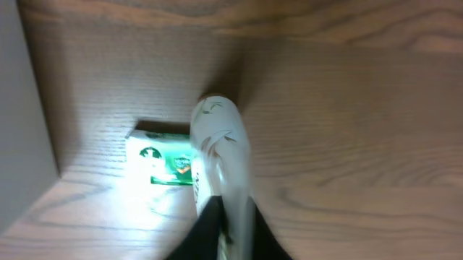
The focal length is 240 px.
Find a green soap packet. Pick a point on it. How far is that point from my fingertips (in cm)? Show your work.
Where the fingertips would meet: at (228, 215), depth ≈ 9.5 cm
Green soap packet: at (160, 152), depth ≈ 24.0 cm
Forward = object depth - fingertip depth = 24.0 - 9.5 = 14.5 cm
Right of the fingertips ≈ -7.0 cm
Down from the fingertips ≈ -1.1 cm
Distance = √(forward² + right² + down²) = √(14.5² + (-7.0)² + (-1.1)²) = 16.1 cm
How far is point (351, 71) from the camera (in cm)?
26.5
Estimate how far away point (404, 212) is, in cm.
34.5
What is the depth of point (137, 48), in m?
0.23
